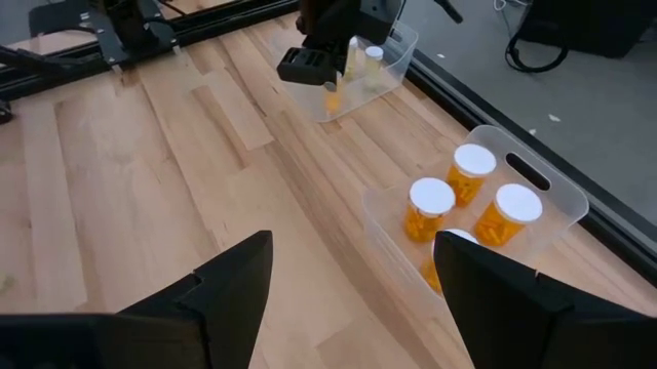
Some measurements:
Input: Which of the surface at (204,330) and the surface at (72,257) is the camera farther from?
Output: The surface at (72,257)
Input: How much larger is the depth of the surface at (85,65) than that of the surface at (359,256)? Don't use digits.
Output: Nineteen centimetres
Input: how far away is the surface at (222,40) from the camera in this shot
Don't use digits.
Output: Sixty-four centimetres
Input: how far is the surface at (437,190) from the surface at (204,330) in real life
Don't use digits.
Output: Thirty-one centimetres
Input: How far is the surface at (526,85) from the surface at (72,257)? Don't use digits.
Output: Two hundred twenty-two centimetres
